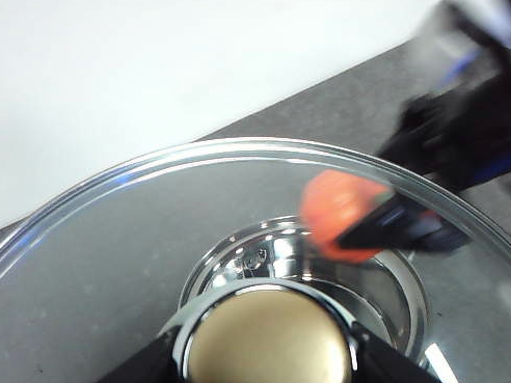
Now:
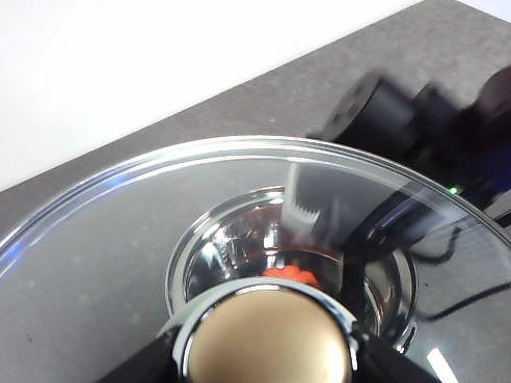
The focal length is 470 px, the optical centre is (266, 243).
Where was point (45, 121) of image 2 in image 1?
[57, 154]
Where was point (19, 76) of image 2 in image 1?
[33, 110]
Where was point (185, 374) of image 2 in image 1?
moved
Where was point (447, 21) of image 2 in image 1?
hidden
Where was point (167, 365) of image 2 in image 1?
on the gripper
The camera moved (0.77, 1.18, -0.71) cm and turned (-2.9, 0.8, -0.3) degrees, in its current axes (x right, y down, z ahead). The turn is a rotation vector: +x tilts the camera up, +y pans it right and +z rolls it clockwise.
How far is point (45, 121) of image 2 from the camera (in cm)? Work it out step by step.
Same point in image 1: (57, 154)
Lens distortion: small
Without the rotation = (57, 154) rotated by (2.9, -0.8, 0.3) degrees = (47, 127)
Parallax in y = 127 - 121 = 6 px, too small to triangulate
Estimated depth ≈ 72.6 cm
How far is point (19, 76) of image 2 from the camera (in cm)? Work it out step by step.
Same point in image 1: (33, 110)
Lens distortion: small
Without the rotation = (33, 110) rotated by (2.9, -0.8, 0.3) degrees = (22, 82)
Parallax in y = 82 - 76 = 6 px, too small to triangulate
Estimated depth ≈ 66.4 cm
